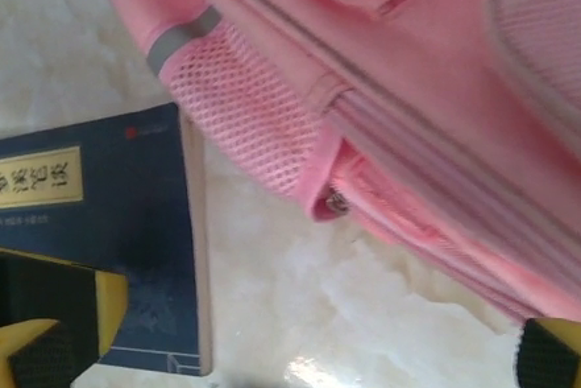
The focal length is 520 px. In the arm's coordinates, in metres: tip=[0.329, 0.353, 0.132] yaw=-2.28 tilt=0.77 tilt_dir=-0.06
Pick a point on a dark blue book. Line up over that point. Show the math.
Dark blue book: pixel (88, 223)
Spot straight below the gripper: (453, 280)
Error right in the image ≈ -0.197 m
Error up in the image ≈ 0.022 m
Image right, in the arm's axes = (cos(yaw), sin(yaw)) = (cos(-2.28), sin(-2.28)) = (-0.651, -0.759)
Image up, in the arm's axes = (-sin(yaw), cos(yaw)) = (0.759, -0.651)
Move = error right * image right + error up * image up = -0.197 * (-0.651, -0.759) + 0.022 * (0.759, -0.651) = (0.145, 0.135) m
Goal = tip + move = (0.329, 0.353) + (0.145, 0.135) = (0.474, 0.488) m
Length of the move = sqrt(0.145^2 + 0.135^2) = 0.198 m
Lined up already (within 0.02 m)? 0.198 >= 0.02, so no
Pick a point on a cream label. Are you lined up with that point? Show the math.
Cream label: pixel (29, 177)
Spot straight below the gripper: (453, 280)
Error right in the image ≈ -0.248 m
Error up in the image ≈ 0.049 m
Image right, in the arm's axes = (cos(yaw), sin(yaw)) = (cos(-2.28), sin(-2.28)) = (-0.651, -0.759)
Image up, in the arm's axes = (-sin(yaw), cos(yaw)) = (0.759, -0.651)
Move = error right * image right + error up * image up = -0.248 * (-0.651, -0.759) + 0.049 * (0.759, -0.651) = (0.199, 0.156) m
Goal = tip + move = (0.329, 0.353) + (0.199, 0.156) = (0.528, 0.509) m
Length of the move = sqrt(0.199^2 + 0.156^2) = 0.253 m
Lined up (within 0.02 m)? 0.253 >= 0.02, so no
